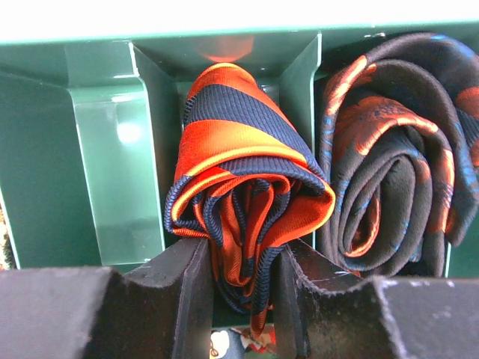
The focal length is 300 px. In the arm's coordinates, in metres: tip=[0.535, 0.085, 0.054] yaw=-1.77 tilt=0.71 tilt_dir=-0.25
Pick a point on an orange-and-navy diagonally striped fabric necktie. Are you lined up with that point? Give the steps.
Orange-and-navy diagonally striped fabric necktie: at (250, 191)
Where the gripper would land if lowered vertically: (242, 219)
Gap right in the picture ~ 0.002 m
Gap up in the picture ~ 0.022 m
Picture right, in the arm's axes = (cos(yaw), sin(yaw)) = (cos(-1.77), sin(-1.77)) = (-0.198, -0.980)
Picture up, in the arm's axes = (-sin(yaw), cos(yaw)) = (0.980, -0.198)
Move = gap right * picture right + gap up * picture up = 0.002 * (-0.198, -0.980) + 0.022 * (0.980, -0.198) = (0.021, -0.006) m
Goal = tip + move = (0.535, 0.085) + (0.021, -0.006) = (0.556, 0.079) m
Length of the move = sqrt(0.021**2 + (-0.006)**2) = 0.022 m
Lined up (within 0.02 m)? 0.022 >= 0.02, so no
